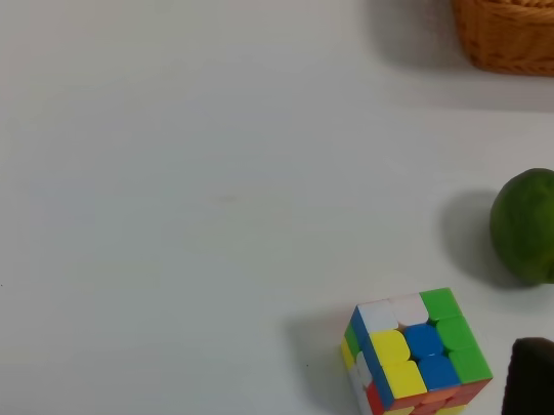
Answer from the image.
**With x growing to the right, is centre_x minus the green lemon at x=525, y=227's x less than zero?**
yes

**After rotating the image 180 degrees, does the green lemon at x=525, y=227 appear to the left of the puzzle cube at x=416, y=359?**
yes

